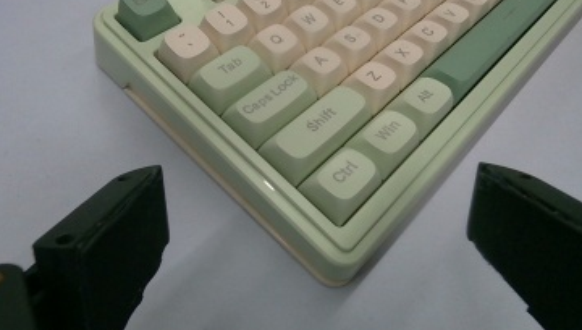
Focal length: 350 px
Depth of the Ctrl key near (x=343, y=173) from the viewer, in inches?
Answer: 4.4
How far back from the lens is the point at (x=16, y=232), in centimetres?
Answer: 12.2
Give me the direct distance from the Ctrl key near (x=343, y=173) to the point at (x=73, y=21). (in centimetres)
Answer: 16.9
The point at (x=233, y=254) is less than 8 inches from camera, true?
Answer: yep
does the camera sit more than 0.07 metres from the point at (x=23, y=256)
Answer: yep
